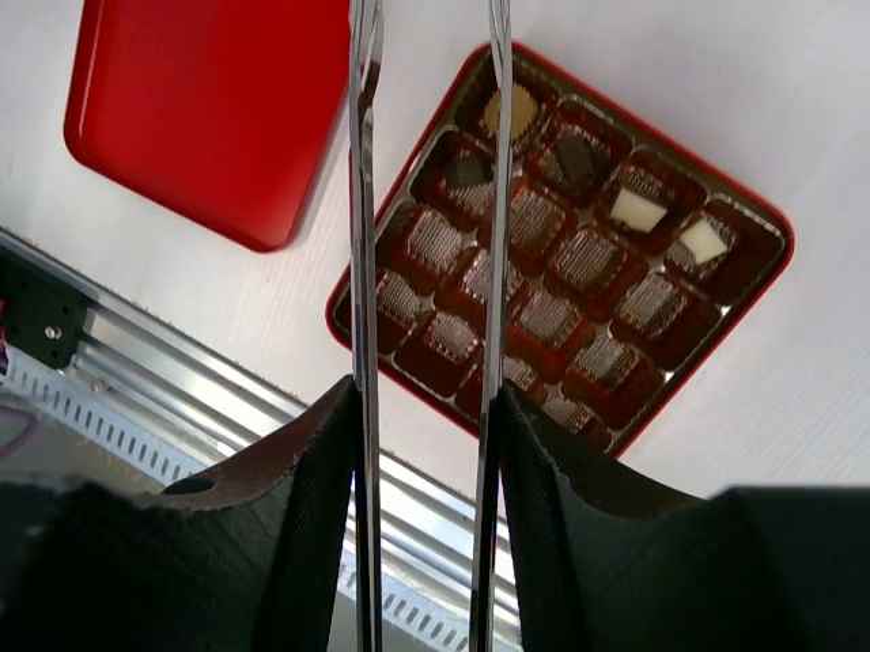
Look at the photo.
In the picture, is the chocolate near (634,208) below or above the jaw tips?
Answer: above
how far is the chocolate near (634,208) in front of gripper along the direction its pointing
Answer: approximately 14.7 centimetres
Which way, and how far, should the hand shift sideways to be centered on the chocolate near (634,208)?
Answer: right 10.7 centimetres
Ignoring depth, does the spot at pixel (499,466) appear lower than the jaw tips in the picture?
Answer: yes
